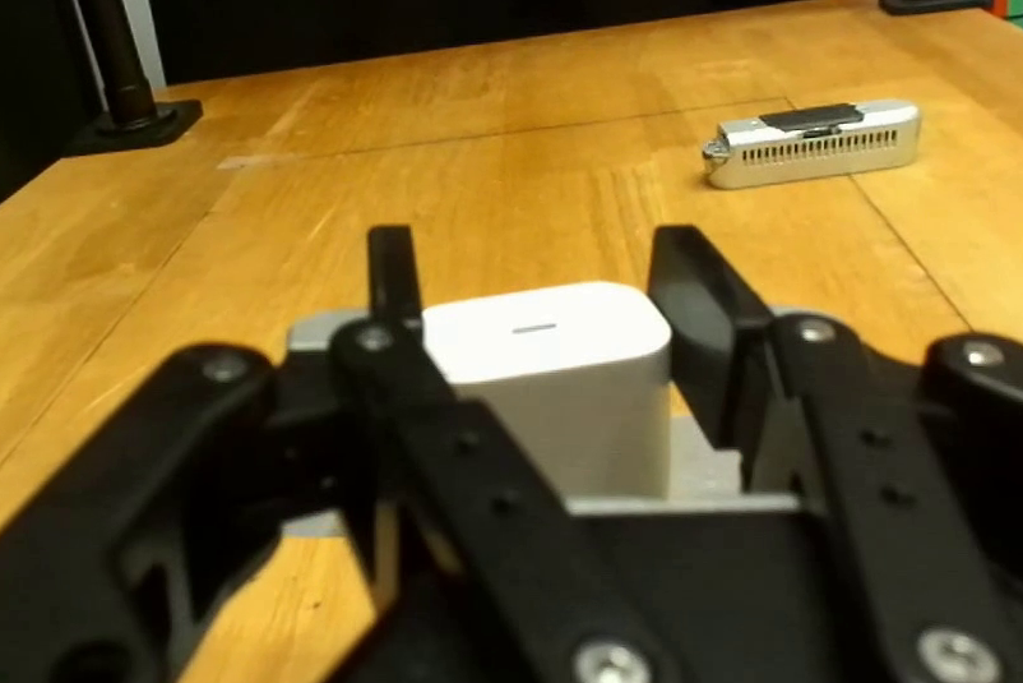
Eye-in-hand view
estimated width of the possibly metal gadget at (801, 144)	3.0 centimeters
depth at the possibly metal gadget at (801, 144)	40.7 centimeters
the possibly metal gadget at (801, 144) longest visible dimension	9.0 centimeters
